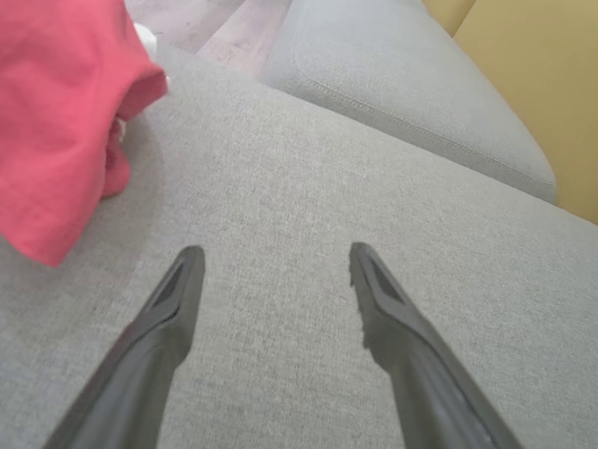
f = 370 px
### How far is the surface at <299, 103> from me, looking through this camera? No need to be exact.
About 0.40 m

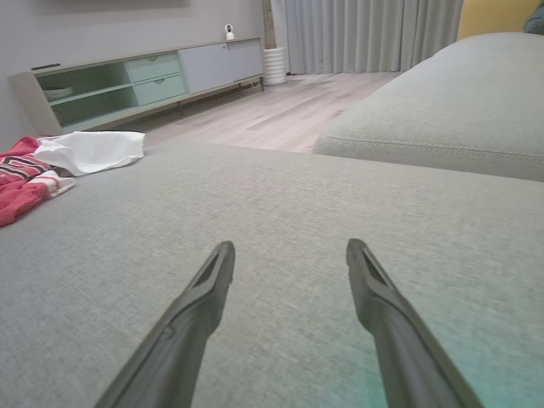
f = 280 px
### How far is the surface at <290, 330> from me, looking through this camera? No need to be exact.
About 0.11 m

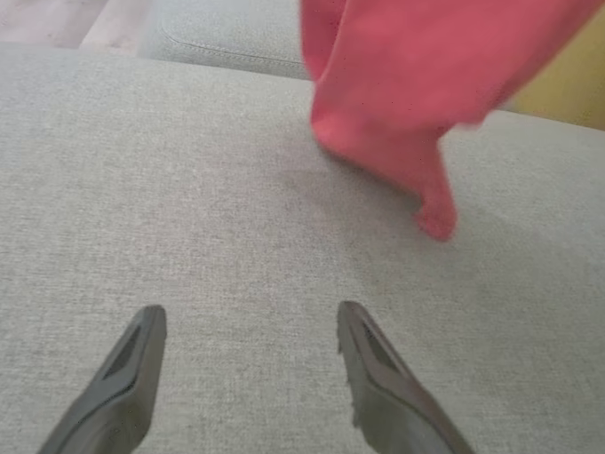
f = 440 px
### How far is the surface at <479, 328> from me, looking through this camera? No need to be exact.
About 0.20 m

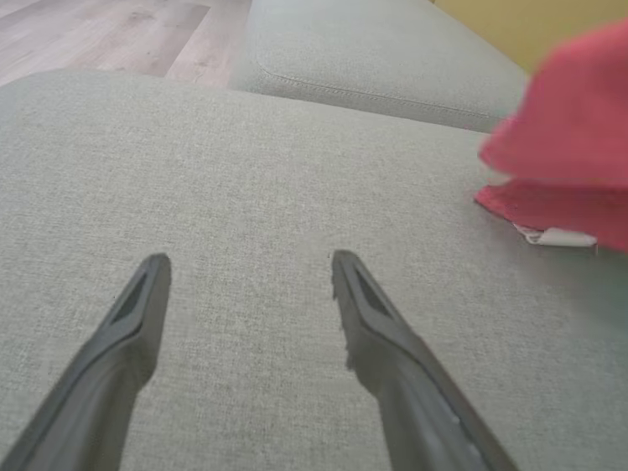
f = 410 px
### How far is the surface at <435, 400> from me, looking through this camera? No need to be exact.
About 0.07 m

